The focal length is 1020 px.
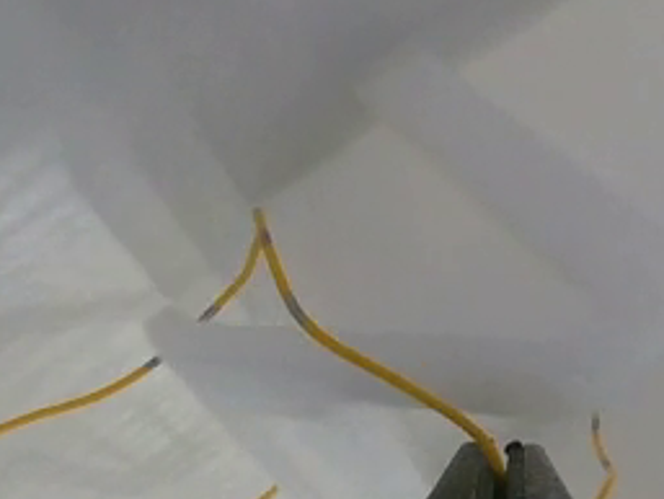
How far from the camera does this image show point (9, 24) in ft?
0.489

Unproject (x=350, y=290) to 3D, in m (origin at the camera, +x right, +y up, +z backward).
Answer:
(0.003, -0.007, -0.169)

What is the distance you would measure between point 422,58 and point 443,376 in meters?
0.061

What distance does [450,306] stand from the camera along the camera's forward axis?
0.156 metres

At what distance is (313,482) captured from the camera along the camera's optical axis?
0.668 ft

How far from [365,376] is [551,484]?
0.045 m

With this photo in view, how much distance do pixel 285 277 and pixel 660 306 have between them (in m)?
0.071

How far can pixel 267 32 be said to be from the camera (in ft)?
0.537

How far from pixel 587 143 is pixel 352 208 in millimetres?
43

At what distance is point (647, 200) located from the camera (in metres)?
0.138

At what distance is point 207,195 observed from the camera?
17.4cm

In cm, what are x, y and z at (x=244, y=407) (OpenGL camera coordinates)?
(-1.6, -2.9, -18.9)

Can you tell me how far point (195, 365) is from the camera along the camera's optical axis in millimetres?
186

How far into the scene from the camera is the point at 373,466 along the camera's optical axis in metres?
0.182

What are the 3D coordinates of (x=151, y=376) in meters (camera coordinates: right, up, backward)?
(-0.032, -0.023, -0.188)

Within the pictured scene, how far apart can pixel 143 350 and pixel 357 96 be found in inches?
2.27

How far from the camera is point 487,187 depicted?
0.157 metres

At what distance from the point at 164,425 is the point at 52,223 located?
47 millimetres
